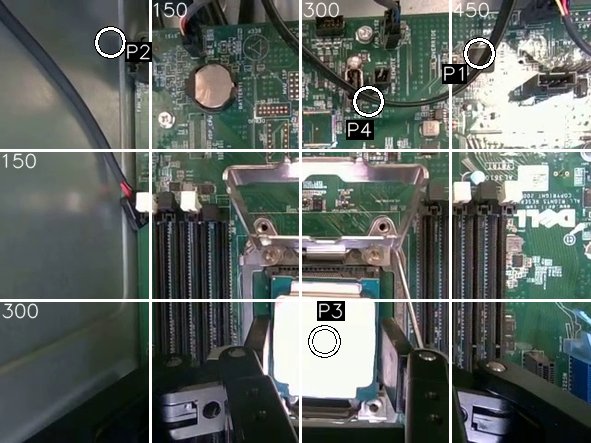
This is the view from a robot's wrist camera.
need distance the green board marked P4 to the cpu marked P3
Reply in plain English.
They're about 3.9 in apart.
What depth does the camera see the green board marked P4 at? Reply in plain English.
About 6.0 in from the camera.
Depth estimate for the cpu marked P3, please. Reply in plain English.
The depth is 5.5 in.
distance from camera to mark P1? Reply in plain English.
6.3 in from the camera.
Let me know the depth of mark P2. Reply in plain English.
About 6.3 in from the camera.
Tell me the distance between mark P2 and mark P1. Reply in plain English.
They're about 6.5 in apart.
